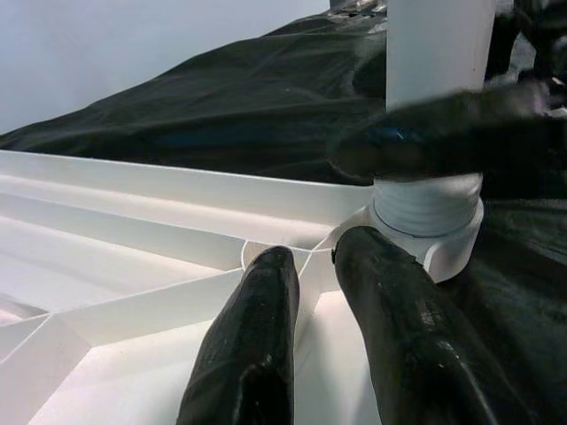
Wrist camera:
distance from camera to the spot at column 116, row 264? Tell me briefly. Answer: Close to 0.205 meters.
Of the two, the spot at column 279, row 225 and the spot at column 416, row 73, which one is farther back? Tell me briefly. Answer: The spot at column 279, row 225 is farther.
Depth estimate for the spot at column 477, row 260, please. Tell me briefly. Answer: Approximately 0.168 meters.
